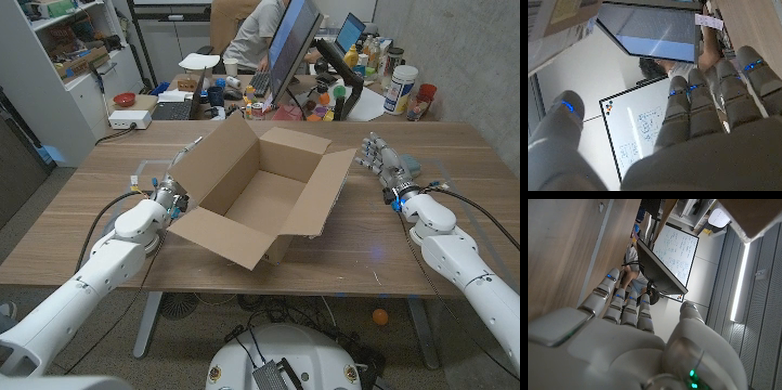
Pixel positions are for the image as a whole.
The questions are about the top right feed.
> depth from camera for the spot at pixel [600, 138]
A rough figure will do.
88 in.
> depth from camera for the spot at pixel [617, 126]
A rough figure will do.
80 in.
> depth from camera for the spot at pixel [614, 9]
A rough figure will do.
28 in.
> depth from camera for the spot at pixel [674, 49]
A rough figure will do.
41 in.
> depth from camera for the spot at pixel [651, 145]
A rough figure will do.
78 in.
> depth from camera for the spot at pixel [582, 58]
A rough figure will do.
90 in.
